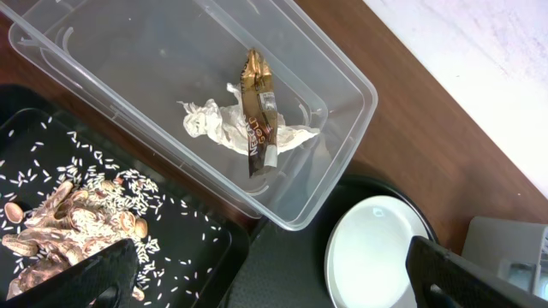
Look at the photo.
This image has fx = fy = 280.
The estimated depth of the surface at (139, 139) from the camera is 301 mm.
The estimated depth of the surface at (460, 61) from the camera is 466 mm.
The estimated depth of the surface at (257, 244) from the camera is 335 mm.
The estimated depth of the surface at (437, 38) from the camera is 457 mm.
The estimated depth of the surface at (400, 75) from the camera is 481 mm.
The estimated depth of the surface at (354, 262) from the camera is 383 mm.
